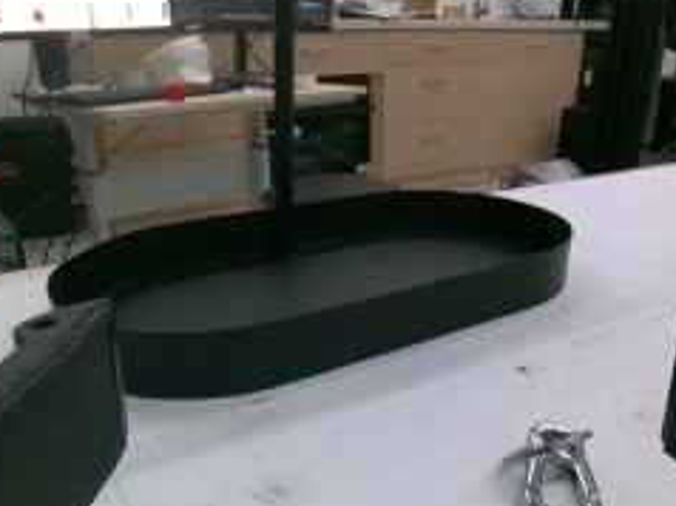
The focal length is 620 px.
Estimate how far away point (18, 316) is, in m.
0.327
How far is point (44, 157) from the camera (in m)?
2.480
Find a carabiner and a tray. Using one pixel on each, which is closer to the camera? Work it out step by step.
Carabiner: at (552, 450), depth ≈ 20.4 cm
Tray: at (271, 294), depth ≈ 34.7 cm
Comparison: 20.4 < 34.7
Closer: carabiner
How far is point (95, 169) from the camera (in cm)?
168.9
